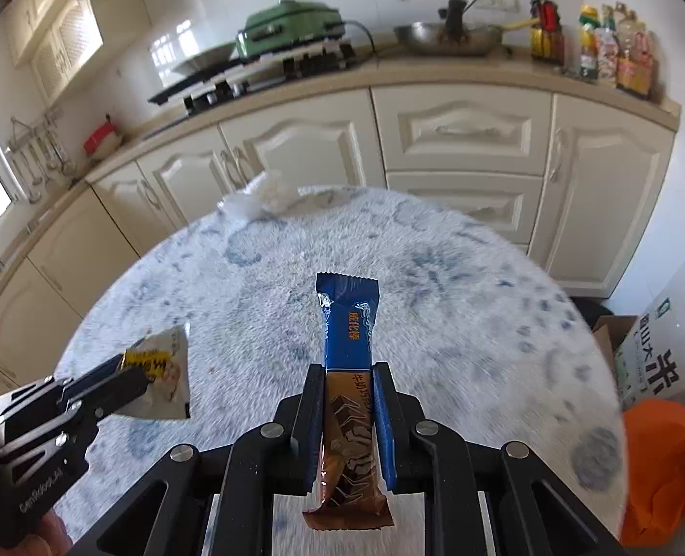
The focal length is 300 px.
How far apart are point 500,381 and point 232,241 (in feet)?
0.918

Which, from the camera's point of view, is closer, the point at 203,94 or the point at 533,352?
the point at 533,352

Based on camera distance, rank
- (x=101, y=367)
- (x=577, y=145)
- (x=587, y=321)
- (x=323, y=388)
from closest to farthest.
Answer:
(x=323, y=388), (x=101, y=367), (x=577, y=145), (x=587, y=321)

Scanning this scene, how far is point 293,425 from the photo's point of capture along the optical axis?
3.28 inches

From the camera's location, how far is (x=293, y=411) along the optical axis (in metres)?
0.092

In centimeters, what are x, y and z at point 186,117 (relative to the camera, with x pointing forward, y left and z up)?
(71.6, 46.7, 49.0)

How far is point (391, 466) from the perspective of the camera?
0.067 m

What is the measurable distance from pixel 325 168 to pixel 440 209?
0.507 m

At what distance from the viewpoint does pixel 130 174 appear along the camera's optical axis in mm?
817

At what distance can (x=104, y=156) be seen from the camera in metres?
1.159

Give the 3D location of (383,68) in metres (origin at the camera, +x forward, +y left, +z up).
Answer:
(0.507, -0.082, 0.437)

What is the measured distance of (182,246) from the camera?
0.329m

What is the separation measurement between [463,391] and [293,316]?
12.8 cm

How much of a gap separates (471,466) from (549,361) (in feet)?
0.424

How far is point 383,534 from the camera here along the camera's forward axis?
105mm

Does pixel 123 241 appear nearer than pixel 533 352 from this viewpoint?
No

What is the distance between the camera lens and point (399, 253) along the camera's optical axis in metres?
0.237

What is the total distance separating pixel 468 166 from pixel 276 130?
1.502ft

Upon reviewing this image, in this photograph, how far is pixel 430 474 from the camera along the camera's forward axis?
6.3 cm

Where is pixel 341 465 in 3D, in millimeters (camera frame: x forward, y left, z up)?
(87, 0, -63)

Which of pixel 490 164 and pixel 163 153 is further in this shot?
pixel 163 153

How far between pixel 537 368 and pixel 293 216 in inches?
10.29

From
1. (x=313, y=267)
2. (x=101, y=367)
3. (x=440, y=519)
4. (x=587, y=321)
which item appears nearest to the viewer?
(x=440, y=519)
